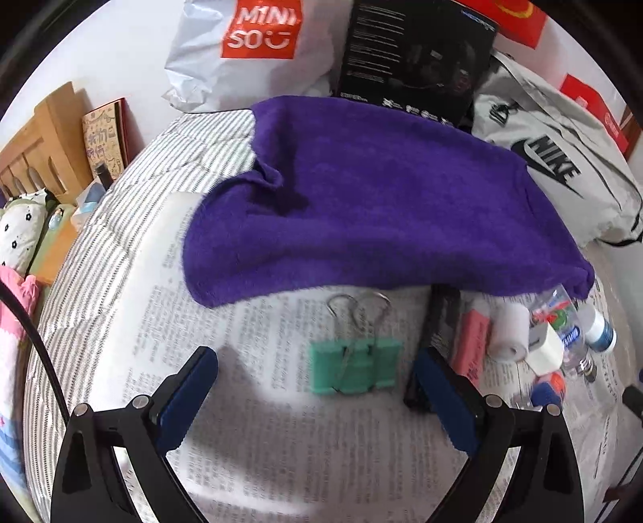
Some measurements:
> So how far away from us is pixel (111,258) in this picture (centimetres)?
The estimated depth of pixel (111,258) from the camera is 13.8cm.
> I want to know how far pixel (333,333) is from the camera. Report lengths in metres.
The estimated depth of pixel (333,333) from the camera is 0.130m.
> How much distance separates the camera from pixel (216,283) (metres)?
Seen from the camera, pixel (216,283) lies at a depth of 0.121m.
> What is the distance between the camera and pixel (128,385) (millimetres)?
Pixel (128,385) appears at a camera distance of 95mm.
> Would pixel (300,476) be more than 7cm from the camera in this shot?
Yes.
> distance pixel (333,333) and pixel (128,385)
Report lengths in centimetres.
The estimated distance from pixel (128,385) to pixel (333,333) is 12.0cm.
